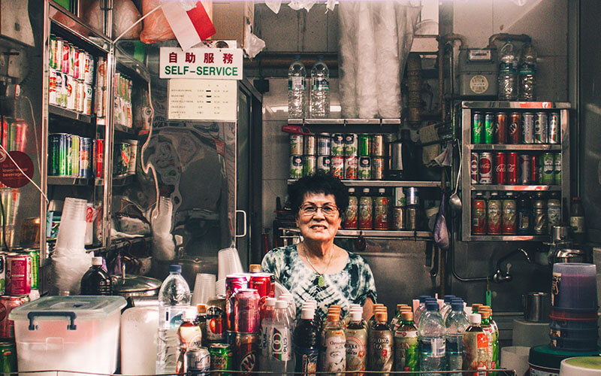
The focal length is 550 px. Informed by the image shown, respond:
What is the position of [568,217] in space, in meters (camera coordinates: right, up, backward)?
(1.99, -0.22, -4.05)

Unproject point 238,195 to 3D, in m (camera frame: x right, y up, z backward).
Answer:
(-0.41, -0.05, -3.62)

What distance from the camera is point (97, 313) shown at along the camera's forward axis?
1.76m

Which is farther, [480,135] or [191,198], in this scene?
[480,135]

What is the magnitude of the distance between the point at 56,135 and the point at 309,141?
2.07m

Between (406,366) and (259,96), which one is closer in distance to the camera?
(406,366)

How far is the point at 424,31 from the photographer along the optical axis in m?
4.56

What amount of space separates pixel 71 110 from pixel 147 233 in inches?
33.5

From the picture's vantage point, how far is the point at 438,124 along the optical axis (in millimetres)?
4387

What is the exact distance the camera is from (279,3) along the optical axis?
2.69m

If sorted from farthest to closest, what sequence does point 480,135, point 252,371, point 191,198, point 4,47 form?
1. point 480,135
2. point 191,198
3. point 4,47
4. point 252,371

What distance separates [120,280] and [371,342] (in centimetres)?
156

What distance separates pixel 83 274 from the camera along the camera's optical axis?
2.50 m

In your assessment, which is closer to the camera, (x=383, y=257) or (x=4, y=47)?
(x=4, y=47)

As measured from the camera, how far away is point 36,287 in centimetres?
245

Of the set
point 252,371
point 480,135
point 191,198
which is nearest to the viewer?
point 252,371

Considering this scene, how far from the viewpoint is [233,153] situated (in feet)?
10.8

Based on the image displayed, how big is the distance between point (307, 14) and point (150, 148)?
7.33ft

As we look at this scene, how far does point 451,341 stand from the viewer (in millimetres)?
1686

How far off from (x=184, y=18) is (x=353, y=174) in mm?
1805

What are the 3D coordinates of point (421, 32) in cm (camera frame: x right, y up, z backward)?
(102, 130, -456)

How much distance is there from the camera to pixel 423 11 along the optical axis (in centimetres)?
455

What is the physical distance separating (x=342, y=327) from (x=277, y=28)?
363cm
